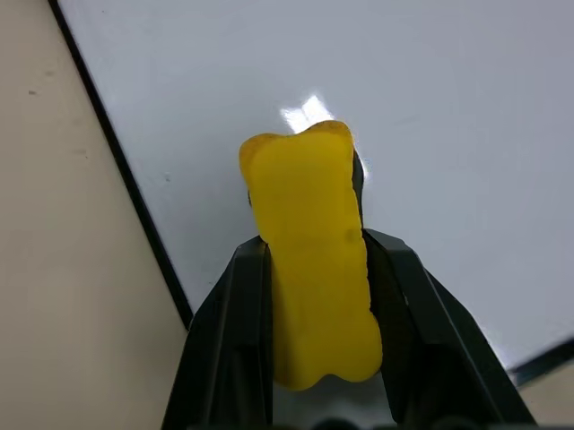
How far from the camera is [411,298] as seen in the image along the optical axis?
6.7cm

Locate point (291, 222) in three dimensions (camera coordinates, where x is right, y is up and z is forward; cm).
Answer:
(0.2, -0.2, 8.5)

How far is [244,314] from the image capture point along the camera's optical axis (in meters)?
0.065

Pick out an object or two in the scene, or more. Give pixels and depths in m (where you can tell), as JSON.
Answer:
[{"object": "eraser", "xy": [314, 260], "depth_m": 0.082}, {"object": "board", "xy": [449, 107]}]

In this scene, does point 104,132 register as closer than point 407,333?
No

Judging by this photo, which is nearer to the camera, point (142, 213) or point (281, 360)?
point (281, 360)

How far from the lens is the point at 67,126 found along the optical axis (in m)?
0.123

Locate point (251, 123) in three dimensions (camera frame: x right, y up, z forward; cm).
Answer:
(-1.1, 3.2, 12.2)

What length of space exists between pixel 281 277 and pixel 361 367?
2.7cm

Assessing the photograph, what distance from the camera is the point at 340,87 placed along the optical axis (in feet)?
0.405

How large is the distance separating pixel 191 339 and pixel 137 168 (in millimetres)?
76

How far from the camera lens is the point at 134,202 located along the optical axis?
0.115 m

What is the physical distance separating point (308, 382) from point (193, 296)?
4.8 cm

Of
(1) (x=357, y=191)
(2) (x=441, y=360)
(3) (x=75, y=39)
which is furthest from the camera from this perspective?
(3) (x=75, y=39)

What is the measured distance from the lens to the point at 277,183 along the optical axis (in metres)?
0.088

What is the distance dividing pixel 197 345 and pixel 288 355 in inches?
0.97

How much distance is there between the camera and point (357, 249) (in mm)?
82

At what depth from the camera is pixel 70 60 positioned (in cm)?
12.7
